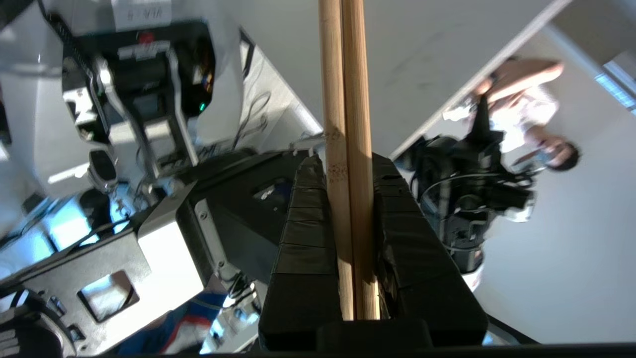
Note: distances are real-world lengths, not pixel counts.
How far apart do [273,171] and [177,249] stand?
17.2 cm

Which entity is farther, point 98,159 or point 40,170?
point 40,170

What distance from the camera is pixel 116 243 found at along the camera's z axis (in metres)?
0.39

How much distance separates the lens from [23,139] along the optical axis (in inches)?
24.53

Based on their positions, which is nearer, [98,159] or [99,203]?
[98,159]

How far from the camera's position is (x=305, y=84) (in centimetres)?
27.3

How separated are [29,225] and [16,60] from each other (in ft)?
2.81

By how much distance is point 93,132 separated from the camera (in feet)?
2.37

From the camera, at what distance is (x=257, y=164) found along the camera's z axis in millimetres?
507

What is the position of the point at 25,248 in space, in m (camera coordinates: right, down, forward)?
(-1.068, 0.241, 1.169)

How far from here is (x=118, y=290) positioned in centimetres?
40.1

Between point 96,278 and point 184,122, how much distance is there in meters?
0.50

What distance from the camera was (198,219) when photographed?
0.45m

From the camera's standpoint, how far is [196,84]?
2.566 ft

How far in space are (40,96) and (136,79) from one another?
6.50 inches

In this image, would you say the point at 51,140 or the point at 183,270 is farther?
the point at 51,140

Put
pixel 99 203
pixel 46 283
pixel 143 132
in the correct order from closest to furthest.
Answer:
1. pixel 46 283
2. pixel 143 132
3. pixel 99 203

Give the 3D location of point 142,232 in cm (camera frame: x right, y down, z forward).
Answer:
(-22.1, 6.3, 40.4)

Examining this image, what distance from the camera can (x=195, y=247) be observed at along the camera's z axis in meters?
0.45

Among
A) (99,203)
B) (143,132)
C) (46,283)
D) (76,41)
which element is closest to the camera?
(46,283)

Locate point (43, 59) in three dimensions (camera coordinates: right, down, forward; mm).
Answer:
(-451, -203, 526)

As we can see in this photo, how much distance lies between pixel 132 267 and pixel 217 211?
0.12 metres

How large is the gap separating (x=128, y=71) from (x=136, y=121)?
11.9 centimetres
